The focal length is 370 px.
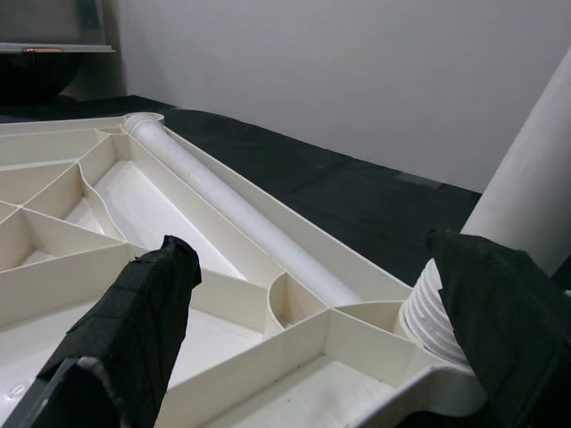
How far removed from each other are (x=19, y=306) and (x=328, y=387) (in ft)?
0.547

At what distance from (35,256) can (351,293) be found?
8.26 inches

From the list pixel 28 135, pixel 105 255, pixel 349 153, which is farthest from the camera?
pixel 349 153

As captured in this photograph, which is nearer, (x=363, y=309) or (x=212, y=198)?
(x=363, y=309)

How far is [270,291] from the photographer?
0.201 meters

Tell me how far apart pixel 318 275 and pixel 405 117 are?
0.375 metres

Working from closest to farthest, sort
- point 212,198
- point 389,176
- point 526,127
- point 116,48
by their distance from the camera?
point 526,127 < point 212,198 < point 389,176 < point 116,48

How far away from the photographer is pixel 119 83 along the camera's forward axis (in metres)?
0.819

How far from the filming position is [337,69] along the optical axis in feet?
1.796

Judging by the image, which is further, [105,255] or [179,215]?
[179,215]

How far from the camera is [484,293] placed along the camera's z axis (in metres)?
0.077

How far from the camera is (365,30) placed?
509 millimetres

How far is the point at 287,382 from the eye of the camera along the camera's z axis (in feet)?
0.568

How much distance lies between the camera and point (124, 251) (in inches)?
8.77

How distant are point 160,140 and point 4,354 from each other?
0.869 feet

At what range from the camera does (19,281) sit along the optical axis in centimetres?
19.7

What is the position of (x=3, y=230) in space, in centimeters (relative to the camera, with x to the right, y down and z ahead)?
(-18.2, 1.1, 23.0)

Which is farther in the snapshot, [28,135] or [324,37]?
[324,37]

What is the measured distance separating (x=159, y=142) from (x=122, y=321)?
0.356 m

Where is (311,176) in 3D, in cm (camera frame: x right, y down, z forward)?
(2.9, -4.4, 43.9)

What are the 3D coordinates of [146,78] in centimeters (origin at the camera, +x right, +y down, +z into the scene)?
(-31.2, -29.7, 79.3)

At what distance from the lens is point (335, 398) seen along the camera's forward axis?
167 millimetres

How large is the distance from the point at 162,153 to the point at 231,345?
0.244m
